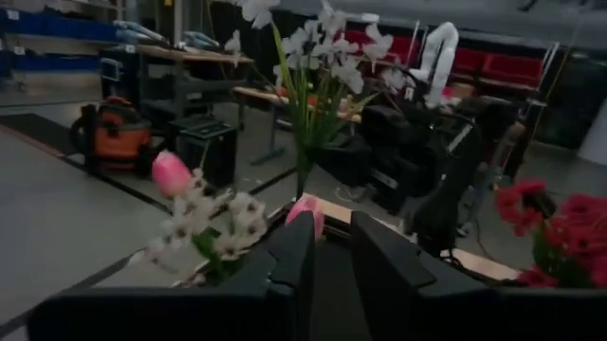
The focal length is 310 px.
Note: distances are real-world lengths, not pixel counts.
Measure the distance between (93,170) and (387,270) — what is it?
10.544 ft

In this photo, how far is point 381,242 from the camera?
0.257 feet

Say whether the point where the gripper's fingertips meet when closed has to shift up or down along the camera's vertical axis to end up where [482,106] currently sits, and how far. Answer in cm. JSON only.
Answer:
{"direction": "up", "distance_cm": 14.5}

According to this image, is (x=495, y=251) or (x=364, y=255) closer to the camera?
(x=364, y=255)

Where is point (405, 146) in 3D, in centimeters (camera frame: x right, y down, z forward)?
(13.7, -3.7, 42.2)

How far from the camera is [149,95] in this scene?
11.776 feet

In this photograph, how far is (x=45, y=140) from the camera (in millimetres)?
3026

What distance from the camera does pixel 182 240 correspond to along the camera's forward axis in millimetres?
240

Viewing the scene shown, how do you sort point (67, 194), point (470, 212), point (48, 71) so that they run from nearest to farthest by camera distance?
1. point (67, 194)
2. point (470, 212)
3. point (48, 71)

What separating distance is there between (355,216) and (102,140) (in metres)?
3.002

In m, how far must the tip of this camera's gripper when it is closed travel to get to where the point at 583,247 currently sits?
0.351

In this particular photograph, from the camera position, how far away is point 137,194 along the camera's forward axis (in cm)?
247.6

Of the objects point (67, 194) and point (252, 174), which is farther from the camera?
point (252, 174)

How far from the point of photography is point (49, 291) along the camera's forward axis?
58.62 inches

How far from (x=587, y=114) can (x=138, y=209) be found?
6.170 metres

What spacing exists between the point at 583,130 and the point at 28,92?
8227 mm

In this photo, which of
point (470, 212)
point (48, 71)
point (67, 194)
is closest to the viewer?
point (67, 194)

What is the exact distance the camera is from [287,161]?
3.724m

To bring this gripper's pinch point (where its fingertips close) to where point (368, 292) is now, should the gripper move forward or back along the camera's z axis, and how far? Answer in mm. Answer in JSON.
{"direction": "back", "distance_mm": 25}

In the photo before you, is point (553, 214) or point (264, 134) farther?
point (264, 134)

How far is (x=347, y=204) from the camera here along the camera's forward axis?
301.2cm

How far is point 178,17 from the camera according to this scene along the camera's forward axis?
14.200 feet

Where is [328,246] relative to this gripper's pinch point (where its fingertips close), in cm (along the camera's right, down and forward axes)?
(4.7, 16.3, 65.2)

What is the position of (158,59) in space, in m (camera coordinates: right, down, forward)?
(-1.701, -1.329, 3.536)

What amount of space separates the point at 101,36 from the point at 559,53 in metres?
6.525

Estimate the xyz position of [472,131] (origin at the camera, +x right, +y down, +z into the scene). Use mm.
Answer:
(304, -77, 554)

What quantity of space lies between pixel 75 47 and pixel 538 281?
5.668m
